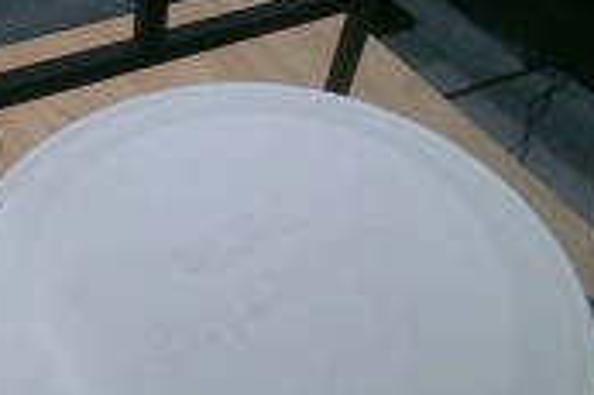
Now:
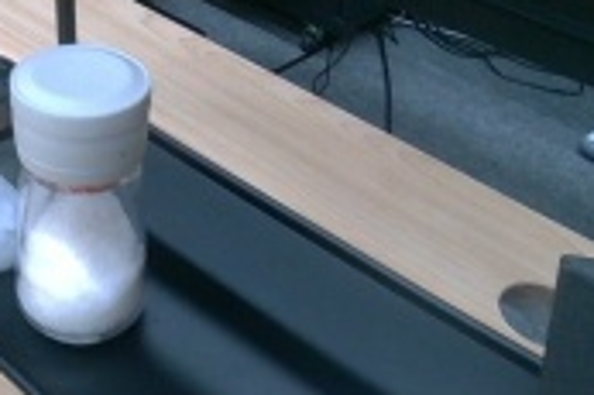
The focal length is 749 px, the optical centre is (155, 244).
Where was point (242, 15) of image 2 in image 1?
[463, 7]
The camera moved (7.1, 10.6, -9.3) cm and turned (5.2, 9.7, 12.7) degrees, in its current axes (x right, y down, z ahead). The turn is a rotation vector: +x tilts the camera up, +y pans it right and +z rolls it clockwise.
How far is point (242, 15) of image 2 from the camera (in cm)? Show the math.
In image 1: (463, 7)
Lens distortion: small
Corrected for the turn = (463, 7) rotated by (-5.2, -9.7, -12.7) degrees = (271, 45)
Shift in y = 45 − 15 = 30 px
Pixels from centre = 45 − 244 = -199 px
Depth = (focal length × move down − pixels from centre × move ahead) / shift = (749 × 10.6 − (-199) × (-9.3)) / 30 = (7939.4 − 1850.7) / 30 = 6088.7 / 30 = 203.0 cm
